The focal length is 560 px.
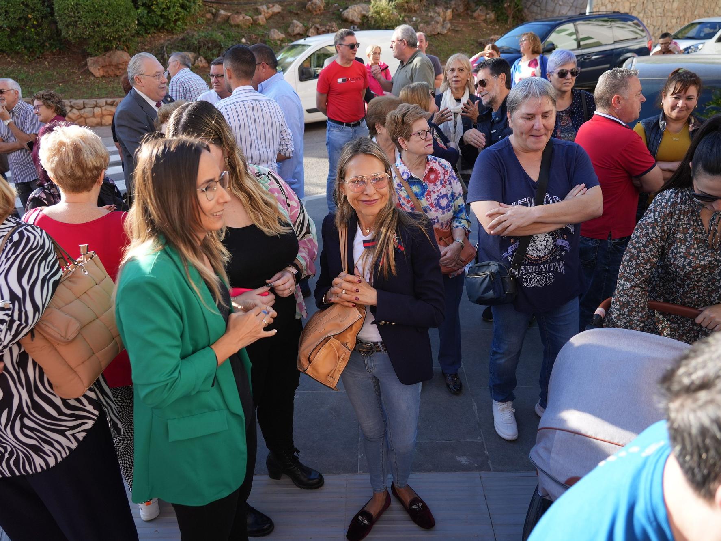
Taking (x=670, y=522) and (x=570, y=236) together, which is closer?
(x=670, y=522)

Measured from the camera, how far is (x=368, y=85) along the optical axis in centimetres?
803

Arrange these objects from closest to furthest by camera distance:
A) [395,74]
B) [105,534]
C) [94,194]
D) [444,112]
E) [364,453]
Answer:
1. [105,534]
2. [94,194]
3. [364,453]
4. [444,112]
5. [395,74]

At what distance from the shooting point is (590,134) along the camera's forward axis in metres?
3.86

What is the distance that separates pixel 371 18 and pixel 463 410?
17.3 meters

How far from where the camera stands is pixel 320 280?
285 centimetres

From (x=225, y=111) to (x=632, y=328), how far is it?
359cm

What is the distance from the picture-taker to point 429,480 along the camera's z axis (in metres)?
3.19

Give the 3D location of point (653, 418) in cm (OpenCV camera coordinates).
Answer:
(86, 43, 166)

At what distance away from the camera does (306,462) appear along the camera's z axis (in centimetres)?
340

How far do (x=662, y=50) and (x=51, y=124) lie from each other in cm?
1029

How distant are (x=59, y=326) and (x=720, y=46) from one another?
18.2 meters

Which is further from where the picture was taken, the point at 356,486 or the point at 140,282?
the point at 356,486

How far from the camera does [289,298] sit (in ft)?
9.55

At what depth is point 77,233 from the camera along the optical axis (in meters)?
2.75

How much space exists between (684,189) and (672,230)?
0.20 meters

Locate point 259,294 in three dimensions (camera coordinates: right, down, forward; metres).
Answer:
(-0.45, 0.11, 2.47)

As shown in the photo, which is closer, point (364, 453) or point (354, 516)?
point (354, 516)

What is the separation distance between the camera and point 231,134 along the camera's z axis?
2.76 meters

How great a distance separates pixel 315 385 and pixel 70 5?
14780mm

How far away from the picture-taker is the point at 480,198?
10.5 ft

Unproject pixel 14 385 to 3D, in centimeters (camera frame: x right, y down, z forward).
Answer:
(-125, 41, 199)

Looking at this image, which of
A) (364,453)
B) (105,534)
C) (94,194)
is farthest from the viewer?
(364,453)
